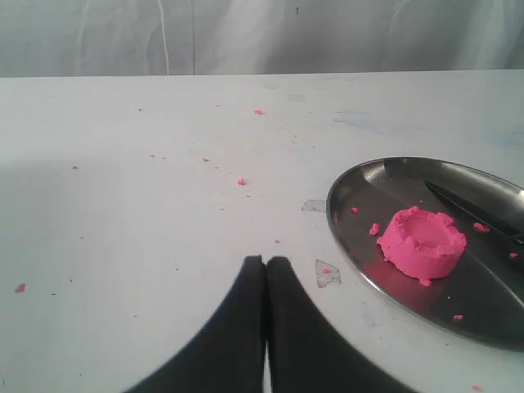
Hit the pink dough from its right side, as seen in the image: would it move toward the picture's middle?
yes

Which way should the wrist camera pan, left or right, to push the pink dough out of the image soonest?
left

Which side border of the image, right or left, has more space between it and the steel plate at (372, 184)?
left

